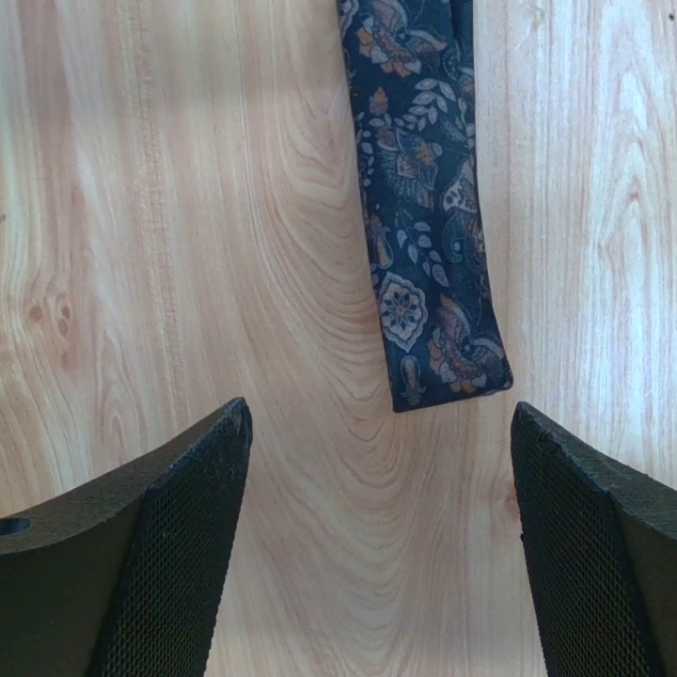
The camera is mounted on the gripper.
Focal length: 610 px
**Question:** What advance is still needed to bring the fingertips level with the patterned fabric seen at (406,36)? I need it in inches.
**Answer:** Close to 3.7 inches.

